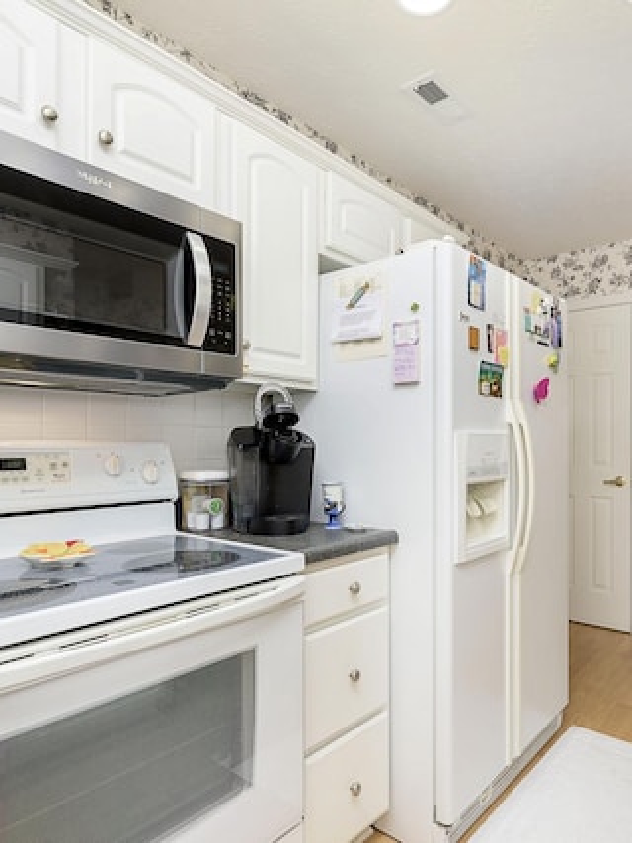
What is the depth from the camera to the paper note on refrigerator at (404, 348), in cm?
167.2
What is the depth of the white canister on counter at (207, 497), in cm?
174.7
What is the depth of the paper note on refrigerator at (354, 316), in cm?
179.9
